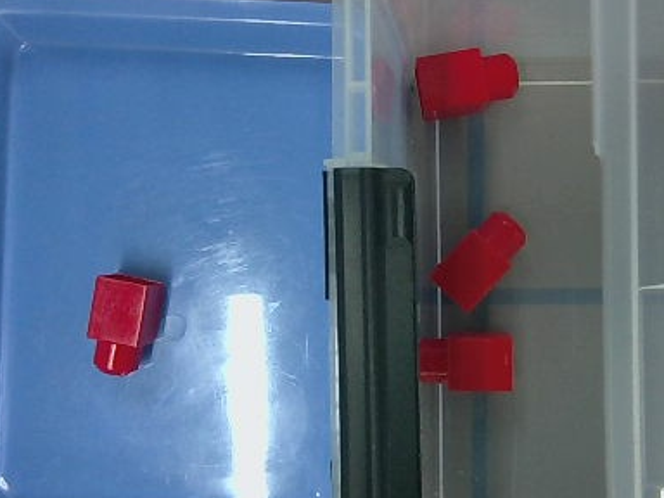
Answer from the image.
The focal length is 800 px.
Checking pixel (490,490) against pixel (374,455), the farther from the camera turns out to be pixel (490,490).
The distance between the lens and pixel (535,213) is 476 mm.
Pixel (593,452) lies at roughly 473 mm from the camera.
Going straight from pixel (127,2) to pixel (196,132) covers 83 mm.
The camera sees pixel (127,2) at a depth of 480 mm.
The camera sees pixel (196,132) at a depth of 498 mm.
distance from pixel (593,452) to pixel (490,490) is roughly 67 mm
